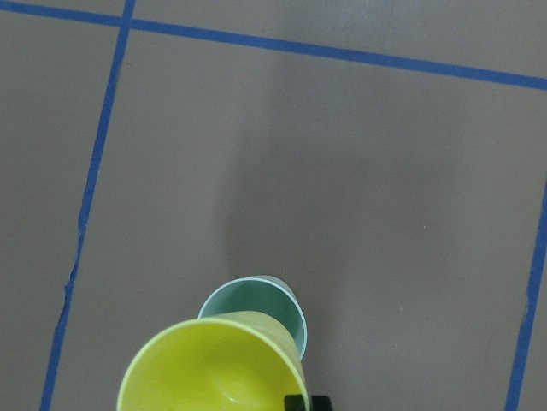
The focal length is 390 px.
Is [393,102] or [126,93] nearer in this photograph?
[393,102]

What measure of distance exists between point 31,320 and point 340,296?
29.2 cm

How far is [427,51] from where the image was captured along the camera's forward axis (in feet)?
1.144

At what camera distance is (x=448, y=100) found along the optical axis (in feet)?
1.133

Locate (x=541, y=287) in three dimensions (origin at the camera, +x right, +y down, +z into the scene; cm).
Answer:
(22.7, 7.1, 33.4)

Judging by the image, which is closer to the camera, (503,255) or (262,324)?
(262,324)

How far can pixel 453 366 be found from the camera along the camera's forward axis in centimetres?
33.8

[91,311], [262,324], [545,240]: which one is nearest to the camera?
[262,324]

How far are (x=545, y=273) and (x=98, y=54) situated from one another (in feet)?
1.475

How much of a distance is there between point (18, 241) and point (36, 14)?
0.221 metres

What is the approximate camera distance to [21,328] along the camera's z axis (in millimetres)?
374

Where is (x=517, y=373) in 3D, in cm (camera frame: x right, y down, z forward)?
(20.7, 14.4, 33.3)

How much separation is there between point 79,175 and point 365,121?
0.271 m

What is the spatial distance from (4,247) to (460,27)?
1.536 feet

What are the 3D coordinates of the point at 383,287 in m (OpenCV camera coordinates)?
(0.096, 0.073, 0.345)

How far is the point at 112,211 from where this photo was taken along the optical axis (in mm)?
370

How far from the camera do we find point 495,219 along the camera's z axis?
1.111 ft

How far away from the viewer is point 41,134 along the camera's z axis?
379mm

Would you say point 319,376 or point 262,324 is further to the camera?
point 319,376

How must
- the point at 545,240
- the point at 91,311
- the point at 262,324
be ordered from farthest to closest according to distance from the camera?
the point at 91,311 > the point at 545,240 > the point at 262,324

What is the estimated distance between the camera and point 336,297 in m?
0.349

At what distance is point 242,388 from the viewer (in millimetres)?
224

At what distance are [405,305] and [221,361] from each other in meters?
0.189
